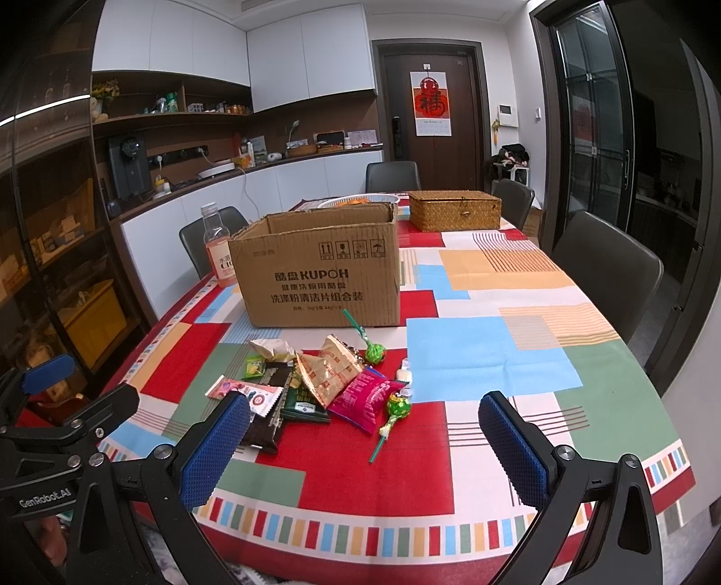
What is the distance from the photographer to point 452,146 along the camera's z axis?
7.197 ft

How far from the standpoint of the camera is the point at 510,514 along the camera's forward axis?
16.2 cm

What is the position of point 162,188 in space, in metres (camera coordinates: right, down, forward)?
(-1.181, -0.711, 1.190)

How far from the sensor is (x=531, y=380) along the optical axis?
282 millimetres

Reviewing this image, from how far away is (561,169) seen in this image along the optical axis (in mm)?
1439

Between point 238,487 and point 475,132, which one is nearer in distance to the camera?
point 238,487

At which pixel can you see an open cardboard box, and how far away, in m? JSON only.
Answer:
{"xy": [320, 266], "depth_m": 0.351}

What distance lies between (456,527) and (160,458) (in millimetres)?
216

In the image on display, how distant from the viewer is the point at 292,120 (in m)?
2.02

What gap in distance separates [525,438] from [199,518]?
0.28m

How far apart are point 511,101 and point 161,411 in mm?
2917

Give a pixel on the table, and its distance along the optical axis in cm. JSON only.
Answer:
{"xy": [496, 351], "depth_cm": 33.1}

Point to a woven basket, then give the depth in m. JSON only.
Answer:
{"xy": [455, 209], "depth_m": 0.700}

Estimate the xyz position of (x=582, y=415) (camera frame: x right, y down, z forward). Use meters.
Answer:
(0.243, 0.117, 0.223)

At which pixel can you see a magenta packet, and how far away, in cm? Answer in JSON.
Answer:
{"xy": [367, 401], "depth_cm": 26.0}

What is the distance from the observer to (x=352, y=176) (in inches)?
80.37

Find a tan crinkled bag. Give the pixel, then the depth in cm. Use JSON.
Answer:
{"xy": [327, 374], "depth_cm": 27.6}

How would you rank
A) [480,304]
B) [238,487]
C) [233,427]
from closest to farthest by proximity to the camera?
[233,427] → [238,487] → [480,304]

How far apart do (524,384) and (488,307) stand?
0.16 m

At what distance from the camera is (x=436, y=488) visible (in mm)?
199

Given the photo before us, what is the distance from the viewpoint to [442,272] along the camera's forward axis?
529 millimetres

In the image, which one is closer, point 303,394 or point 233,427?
point 233,427
